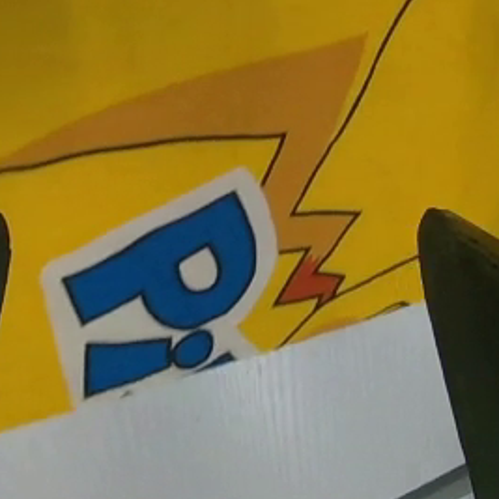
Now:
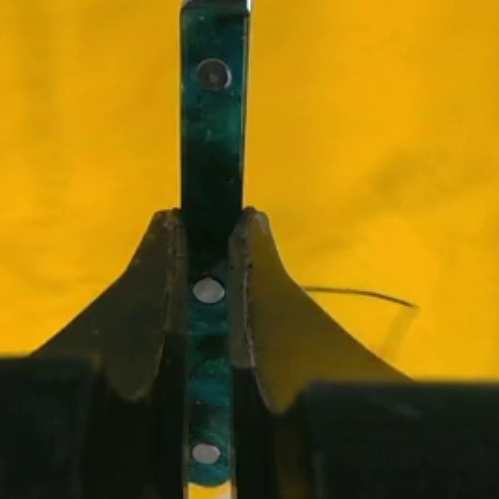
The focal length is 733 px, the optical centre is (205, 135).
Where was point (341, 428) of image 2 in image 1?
on the gripper
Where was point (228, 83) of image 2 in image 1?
moved
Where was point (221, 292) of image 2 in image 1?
on the gripper
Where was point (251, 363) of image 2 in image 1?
on the gripper
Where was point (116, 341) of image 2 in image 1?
on the gripper
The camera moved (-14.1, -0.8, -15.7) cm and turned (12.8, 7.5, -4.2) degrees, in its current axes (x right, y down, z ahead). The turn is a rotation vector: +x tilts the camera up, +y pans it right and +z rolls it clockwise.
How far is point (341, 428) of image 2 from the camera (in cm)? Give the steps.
Same point in image 1: it moves with the camera, so can't triangulate
Estimated depth ≈ 3.2 cm
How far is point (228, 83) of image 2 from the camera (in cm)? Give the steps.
Same point in image 1: it moved, so can't triangulate
Estimated depth ≈ 12.2 cm
